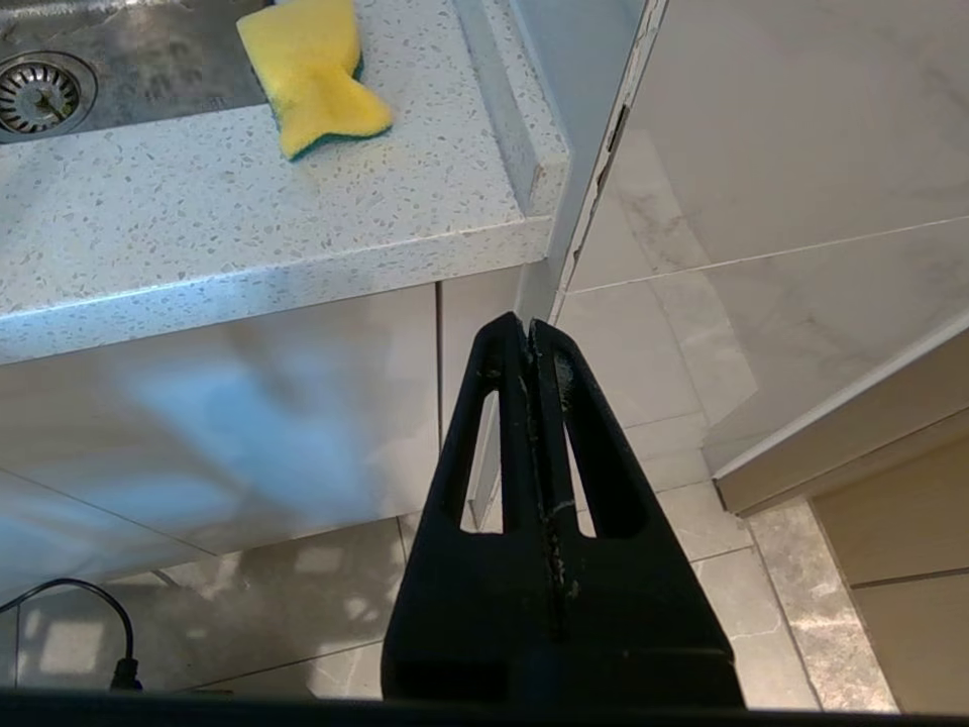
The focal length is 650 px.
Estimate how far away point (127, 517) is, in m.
0.70
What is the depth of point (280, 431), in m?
0.56
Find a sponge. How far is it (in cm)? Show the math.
Pixel: (315, 72)
Endpoints: (264, 91), (360, 58)
Span in the image = √((360 − 264)² + (91 − 58)²) = 102 px
Actual span ≈ 5.5 cm
Depth = focal length × actual span ÷ span in the image = 650 × 5.5 ÷ 102 = 35.0 cm
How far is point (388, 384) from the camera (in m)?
0.51
